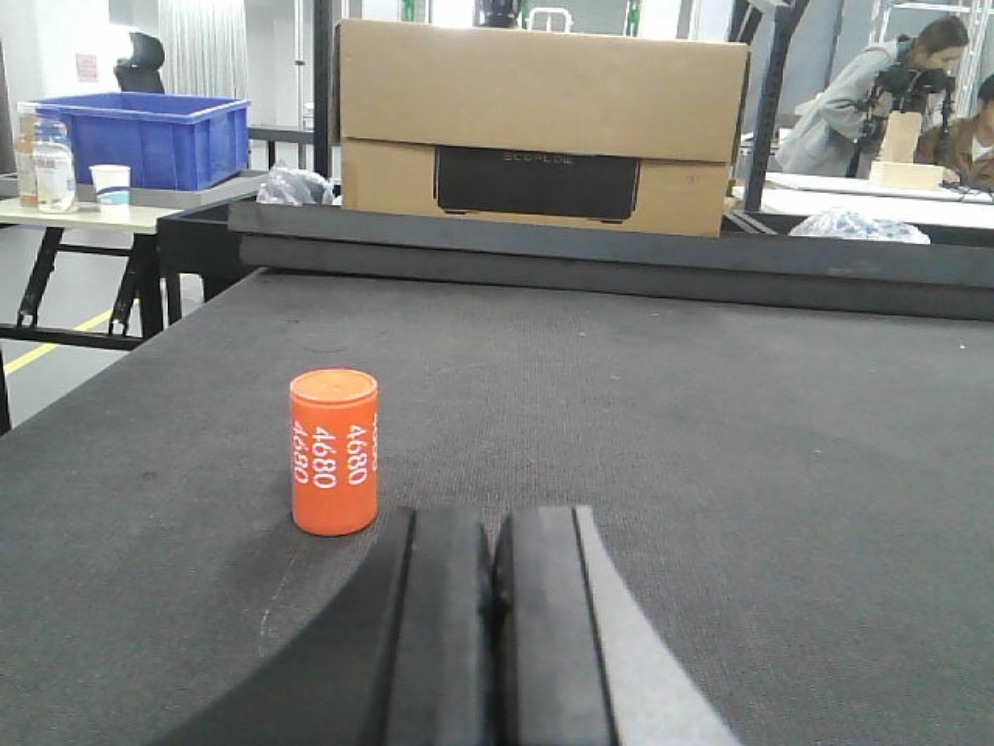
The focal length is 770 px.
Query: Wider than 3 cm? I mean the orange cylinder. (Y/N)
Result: Y
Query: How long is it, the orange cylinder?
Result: That's around 9.0 cm.
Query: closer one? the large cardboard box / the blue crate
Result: The large cardboard box is in front.
